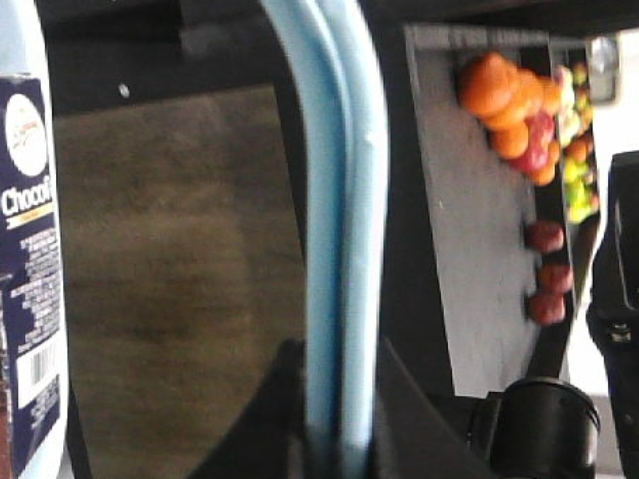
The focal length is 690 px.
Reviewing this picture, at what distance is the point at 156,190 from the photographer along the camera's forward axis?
93.1cm

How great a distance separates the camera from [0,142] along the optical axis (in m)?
0.194

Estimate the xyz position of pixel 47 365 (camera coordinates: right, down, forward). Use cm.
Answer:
(-9.3, 4.3, 24.2)

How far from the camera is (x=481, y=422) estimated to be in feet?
1.374

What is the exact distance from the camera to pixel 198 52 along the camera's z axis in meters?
0.846

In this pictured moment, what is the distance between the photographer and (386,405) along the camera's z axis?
9.8 cm

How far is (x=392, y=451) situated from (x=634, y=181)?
0.895 feet

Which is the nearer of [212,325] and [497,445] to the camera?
[497,445]

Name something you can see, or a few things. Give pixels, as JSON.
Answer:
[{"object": "dark counter", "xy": [476, 256]}]

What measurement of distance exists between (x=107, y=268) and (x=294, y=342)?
94.7 centimetres

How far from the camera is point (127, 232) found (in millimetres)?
976

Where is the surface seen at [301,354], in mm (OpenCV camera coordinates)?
(-3, 19, 115)

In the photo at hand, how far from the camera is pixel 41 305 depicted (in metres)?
0.219

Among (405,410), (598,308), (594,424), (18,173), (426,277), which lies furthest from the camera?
(426,277)

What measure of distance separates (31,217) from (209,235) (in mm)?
711

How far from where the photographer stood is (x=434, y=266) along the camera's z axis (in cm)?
78.1

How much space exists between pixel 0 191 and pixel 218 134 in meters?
0.682

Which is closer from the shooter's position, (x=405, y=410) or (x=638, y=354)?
(x=405, y=410)
